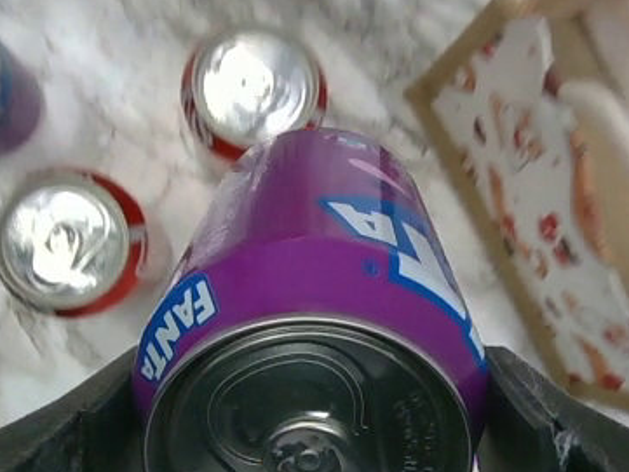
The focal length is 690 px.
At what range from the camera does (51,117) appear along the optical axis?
400mm

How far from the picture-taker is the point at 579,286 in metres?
0.318

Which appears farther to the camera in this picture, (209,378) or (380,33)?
(380,33)

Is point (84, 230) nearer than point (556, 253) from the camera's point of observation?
Yes

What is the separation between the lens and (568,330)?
1.245 ft

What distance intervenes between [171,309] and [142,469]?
30 millimetres

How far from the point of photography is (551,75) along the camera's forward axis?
0.273 meters

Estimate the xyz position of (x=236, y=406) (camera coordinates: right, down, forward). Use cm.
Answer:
(-1.3, 2.8, 11.1)

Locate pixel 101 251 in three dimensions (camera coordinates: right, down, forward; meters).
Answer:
(-0.087, 0.007, 0.285)

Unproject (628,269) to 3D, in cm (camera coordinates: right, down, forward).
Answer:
(20.0, 2.1, 42.7)

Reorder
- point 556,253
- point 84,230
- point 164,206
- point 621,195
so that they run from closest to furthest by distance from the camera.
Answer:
point 84,230 < point 556,253 < point 164,206 < point 621,195

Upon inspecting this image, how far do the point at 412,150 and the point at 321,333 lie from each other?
32.7 centimetres

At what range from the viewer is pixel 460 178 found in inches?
16.47

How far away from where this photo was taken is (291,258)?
115mm

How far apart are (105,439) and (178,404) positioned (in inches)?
0.49

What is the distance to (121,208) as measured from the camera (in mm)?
291

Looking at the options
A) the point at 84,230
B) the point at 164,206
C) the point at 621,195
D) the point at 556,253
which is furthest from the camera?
the point at 621,195

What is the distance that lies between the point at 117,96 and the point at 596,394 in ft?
1.081

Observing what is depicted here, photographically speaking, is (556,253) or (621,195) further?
(621,195)

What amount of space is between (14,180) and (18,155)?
1.4cm

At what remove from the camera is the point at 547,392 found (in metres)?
0.108

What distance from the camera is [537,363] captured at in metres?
0.421

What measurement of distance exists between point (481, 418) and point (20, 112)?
314 millimetres
